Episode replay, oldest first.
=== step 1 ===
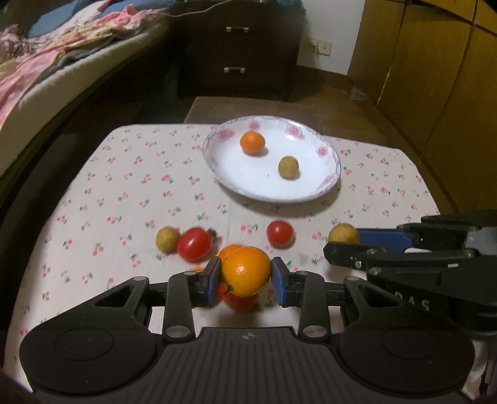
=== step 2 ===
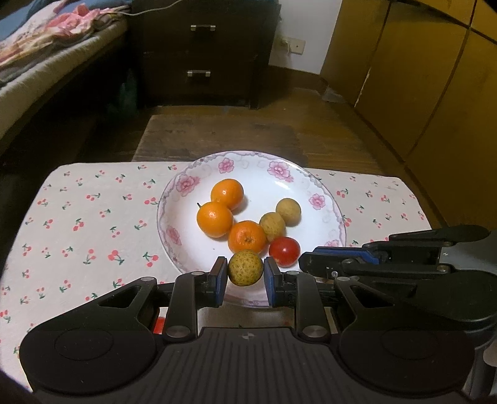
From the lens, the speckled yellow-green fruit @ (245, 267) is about 14.1 centimetres away.
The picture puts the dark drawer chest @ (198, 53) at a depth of 72.9 centimetres.
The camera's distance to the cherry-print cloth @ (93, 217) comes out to 21.9 centimetres.
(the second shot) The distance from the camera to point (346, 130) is 101.6 centimetres.
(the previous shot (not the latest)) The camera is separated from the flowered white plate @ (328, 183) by 26.7 centimetres.
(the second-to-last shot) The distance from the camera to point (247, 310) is 19.8 centimetres.
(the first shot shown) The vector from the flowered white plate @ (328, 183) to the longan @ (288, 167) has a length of 5.7 centimetres.
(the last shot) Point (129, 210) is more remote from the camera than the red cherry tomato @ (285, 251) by 3.2 centimetres.
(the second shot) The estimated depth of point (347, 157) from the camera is 86.4 centimetres.
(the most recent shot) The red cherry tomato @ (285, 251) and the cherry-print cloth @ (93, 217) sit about 21.0 centimetres from each other.
